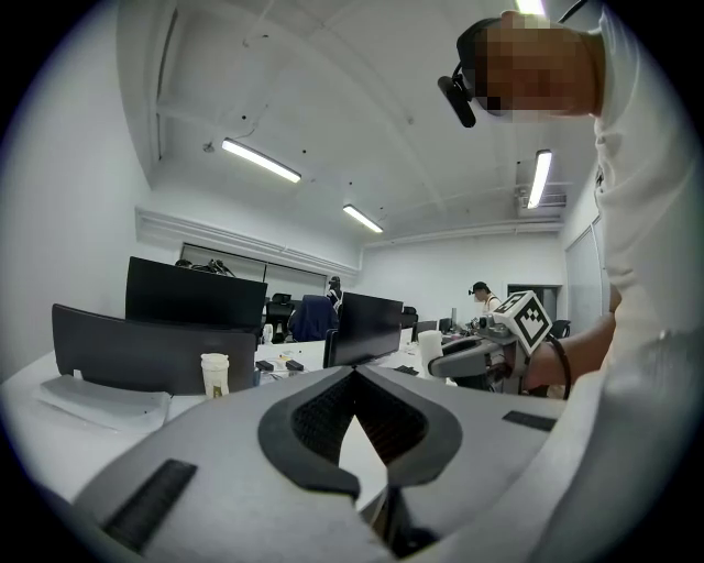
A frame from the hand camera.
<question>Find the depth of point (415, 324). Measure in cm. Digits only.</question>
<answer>175.9</answer>
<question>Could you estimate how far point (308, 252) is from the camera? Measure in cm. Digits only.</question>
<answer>378.6</answer>
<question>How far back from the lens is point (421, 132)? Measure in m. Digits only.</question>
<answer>1.794</answer>
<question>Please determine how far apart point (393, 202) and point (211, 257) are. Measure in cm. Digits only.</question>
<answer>422.3</answer>
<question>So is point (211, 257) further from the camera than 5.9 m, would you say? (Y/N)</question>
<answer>N</answer>
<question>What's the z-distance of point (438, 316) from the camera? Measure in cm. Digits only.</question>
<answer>349.4</answer>
